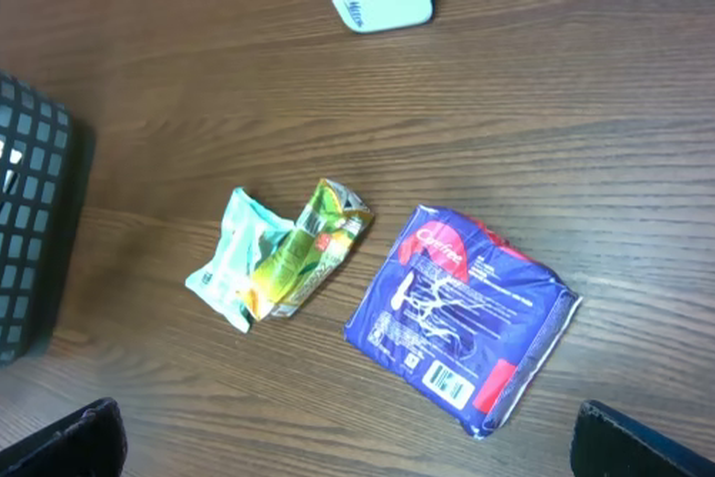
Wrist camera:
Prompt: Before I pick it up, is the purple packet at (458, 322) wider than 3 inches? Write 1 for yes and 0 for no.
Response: 1

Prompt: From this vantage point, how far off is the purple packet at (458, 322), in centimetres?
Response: Roughly 32 centimetres from the viewpoint.

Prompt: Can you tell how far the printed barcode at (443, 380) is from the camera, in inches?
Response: It's about 12 inches away.

